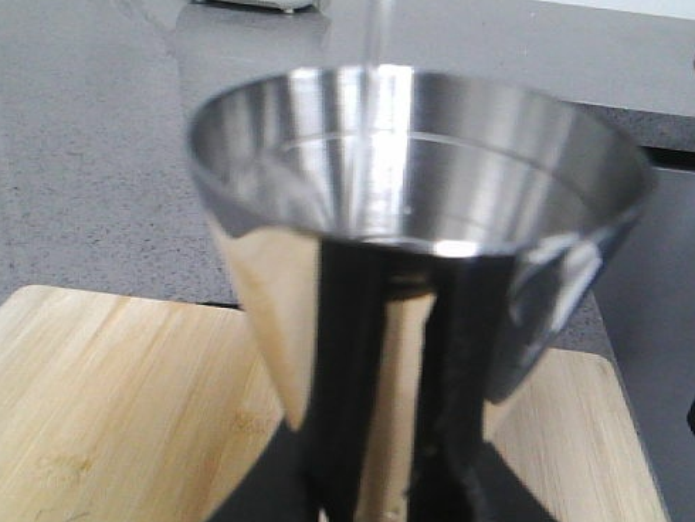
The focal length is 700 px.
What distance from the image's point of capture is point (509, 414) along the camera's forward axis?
28.7cm

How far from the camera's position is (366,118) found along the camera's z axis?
12.5 centimetres

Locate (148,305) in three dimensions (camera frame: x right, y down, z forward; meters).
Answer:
(-0.092, 0.021, 0.331)

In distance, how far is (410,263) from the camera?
0.201 feet

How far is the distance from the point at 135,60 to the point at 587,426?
0.591 m

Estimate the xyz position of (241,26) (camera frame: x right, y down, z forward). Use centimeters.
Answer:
(-12.9, -28.9, 86.9)

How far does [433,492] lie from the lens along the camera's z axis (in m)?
0.078

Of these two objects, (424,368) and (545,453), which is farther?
(545,453)

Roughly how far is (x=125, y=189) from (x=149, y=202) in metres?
0.024

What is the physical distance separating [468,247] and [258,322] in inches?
1.12

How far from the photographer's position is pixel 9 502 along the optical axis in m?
0.234

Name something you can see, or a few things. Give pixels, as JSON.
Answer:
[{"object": "jigger", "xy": [416, 241]}, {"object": "thin clear stream", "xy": [380, 7]}]

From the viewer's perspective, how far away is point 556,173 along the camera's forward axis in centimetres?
11.7

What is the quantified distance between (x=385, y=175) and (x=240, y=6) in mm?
902

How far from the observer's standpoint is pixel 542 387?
0.992 feet

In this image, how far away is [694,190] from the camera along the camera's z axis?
778mm

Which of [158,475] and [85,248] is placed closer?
[158,475]

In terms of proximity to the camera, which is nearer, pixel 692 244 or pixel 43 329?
pixel 43 329
